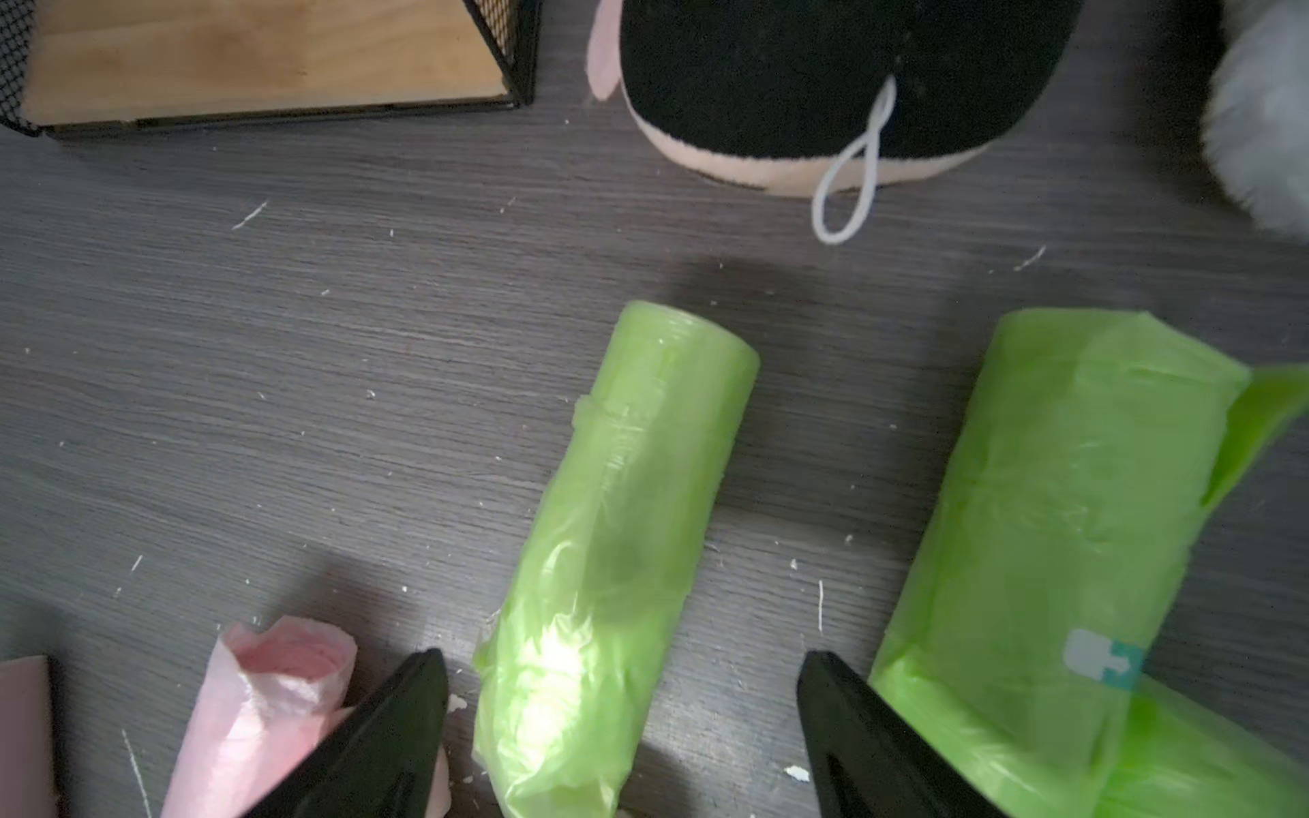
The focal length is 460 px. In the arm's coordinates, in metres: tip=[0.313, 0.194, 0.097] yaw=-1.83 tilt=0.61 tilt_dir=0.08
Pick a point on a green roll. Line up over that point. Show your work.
Green roll: pixel (570, 660)
Where the gripper would land: (666, 610)
Error right in the picture ~ -0.027 m
Error up in the picture ~ -0.012 m
Picture right, in the arm's axes = (cos(yaw), sin(yaw)) = (cos(-1.83), sin(-1.83)) = (-0.256, -0.967)
Picture up, in the arm's axes = (-sin(yaw), cos(yaw)) = (0.967, -0.256)
Move = error right * picture right + error up * picture up = -0.027 * (-0.256, -0.967) + (-0.012) * (0.967, -0.256) = (-0.005, 0.029) m
Target = tip + move = (0.313, 0.194) + (-0.005, 0.029) = (0.308, 0.223) m
Length of the move = sqrt((-0.005)**2 + 0.029**2) = 0.029 m
Lined up already (within 0.02 m)? 0.029 >= 0.02, so no
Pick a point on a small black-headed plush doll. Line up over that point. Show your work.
Small black-headed plush doll: pixel (770, 89)
Where the gripper would land: (666, 610)
Error right in the picture ~ 0.031 m
Error up in the picture ~ 0.122 m
Picture right, in the arm's axes = (cos(yaw), sin(yaw)) = (cos(-1.83), sin(-1.83)) = (-0.256, -0.967)
Picture up, in the arm's axes = (-sin(yaw), cos(yaw)) = (0.967, -0.256)
Move = error right * picture right + error up * picture up = 0.031 * (-0.256, -0.967) + 0.122 * (0.967, -0.256) = (0.110, -0.061) m
Target = tip + move = (0.313, 0.194) + (0.110, -0.061) = (0.423, 0.133) m
Length of the move = sqrt(0.110**2 + (-0.061)**2) = 0.126 m
Lined up already (within 0.02 m)? 0.126 >= 0.02, so no
